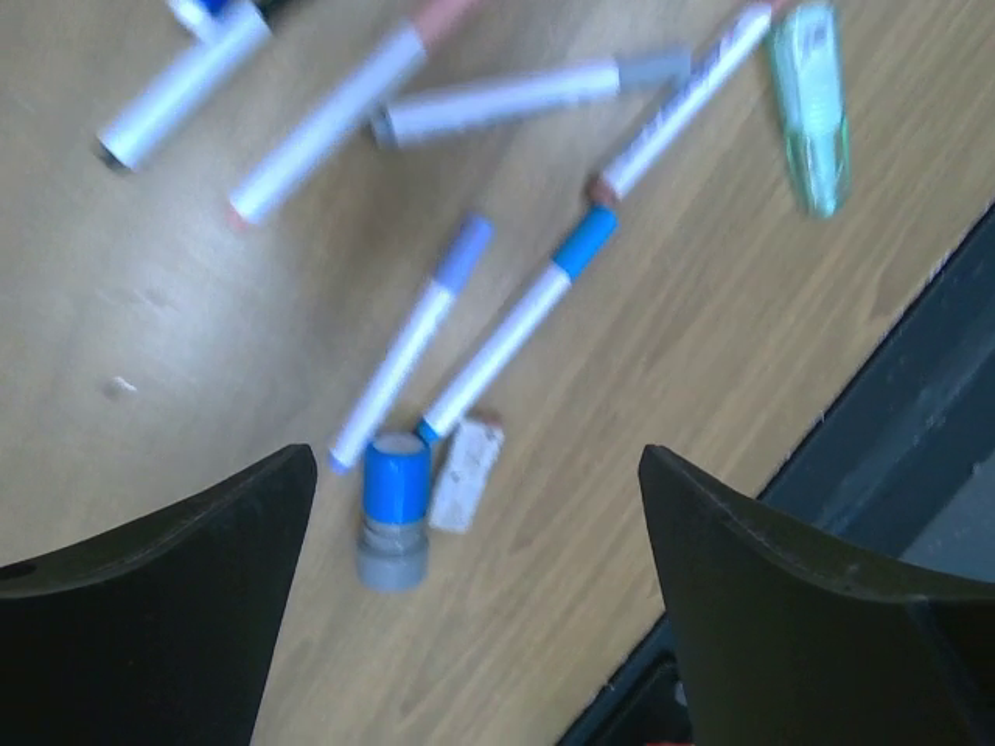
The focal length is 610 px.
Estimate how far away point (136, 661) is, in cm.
7.7
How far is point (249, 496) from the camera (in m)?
0.11
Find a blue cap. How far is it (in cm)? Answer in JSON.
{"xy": [398, 457], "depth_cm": 24.7}
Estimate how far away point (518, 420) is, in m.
0.28
